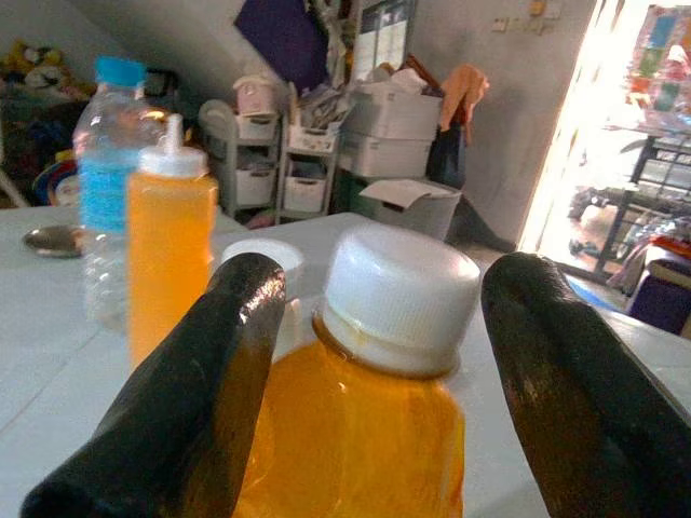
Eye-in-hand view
Camera-relative depth: does the orange juice bottle move closer or farther to get to the white cap located at x=402, y=290?
closer
Would a person carrying the white cap located at x=402, y=290 over to the orange juice bottle have to move it toward the right or the left side of the photo?
left
At a 7 centimetres opening, is the white cap located at x=402, y=290 narrow enough for the gripper fingers? Reply YES or NO.
YES
To reach the orange juice bottle in this image, which way should the white cap located at x=402, y=290 go vertically?
up
